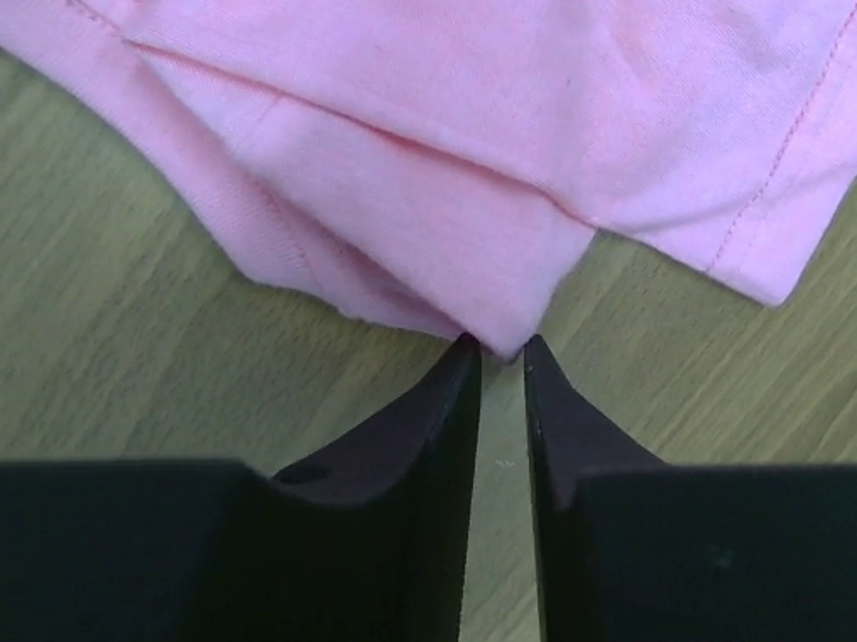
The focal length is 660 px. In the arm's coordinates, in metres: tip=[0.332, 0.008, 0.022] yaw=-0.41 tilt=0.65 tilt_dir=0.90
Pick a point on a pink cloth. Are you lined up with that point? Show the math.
Pink cloth: pixel (472, 61)
Going straight down, the gripper lands at: (500, 339)
Gap right in the picture ≈ -0.005 m
Gap up in the picture ≈ 0.060 m
Picture right, in the arm's axes = (cos(yaw), sin(yaw)) = (cos(-0.41), sin(-0.41)) = (0.917, -0.399)
Picture up, in the arm's axes = (-sin(yaw), cos(yaw)) = (0.399, 0.917)
Move = gap right × picture right + gap up × picture up = -0.005 × (0.917, -0.399) + 0.060 × (0.399, 0.917) = (0.019, 0.057) m
Target = tip + move = (0.332, 0.008) + (0.019, 0.057) = (0.351, 0.065) m
Length of the move = √(0.019² + 0.057²) = 0.060 m
Lined up (within 0.02 m)? 0.060 ≥ 0.02, so no
